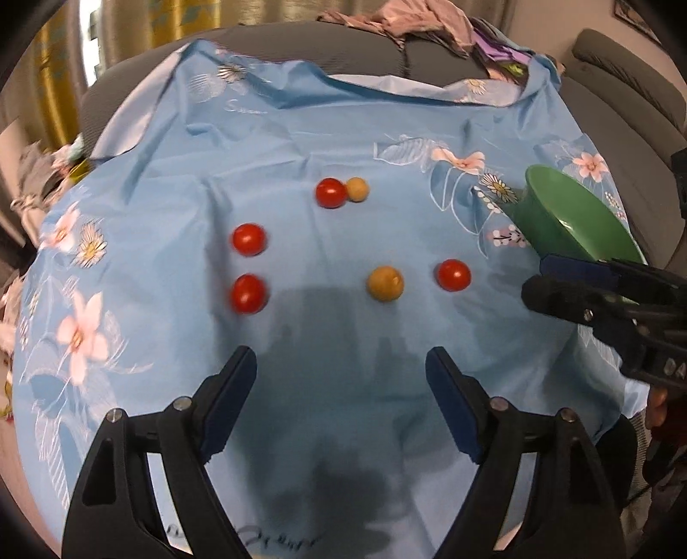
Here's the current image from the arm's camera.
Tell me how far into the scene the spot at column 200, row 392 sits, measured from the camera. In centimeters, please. 7.3 cm
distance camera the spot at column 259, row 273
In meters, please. 0.206 m
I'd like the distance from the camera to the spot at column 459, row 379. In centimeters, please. 8.3 cm
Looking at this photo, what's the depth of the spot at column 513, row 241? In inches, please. 8.5 in
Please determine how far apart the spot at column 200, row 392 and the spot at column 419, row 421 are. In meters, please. 0.128 m
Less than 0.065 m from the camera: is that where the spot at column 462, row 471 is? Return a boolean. false
